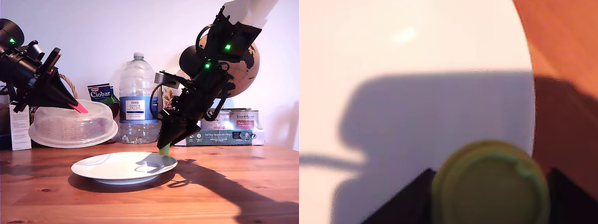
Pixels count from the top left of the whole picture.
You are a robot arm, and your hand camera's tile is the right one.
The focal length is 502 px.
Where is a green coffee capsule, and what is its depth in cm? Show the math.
Pixel: (491, 205)
Edge pixels: (431, 207), (549, 207)
Size in pixels = 549 - 431 = 118 px
Real size ≈ 2.7 cm
Depth = focal length · real size / size in pixels = 502 · 2.7 / 118 = 11.5 cm
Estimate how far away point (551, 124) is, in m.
0.178
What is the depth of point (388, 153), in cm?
17.1
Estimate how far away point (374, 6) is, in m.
0.187
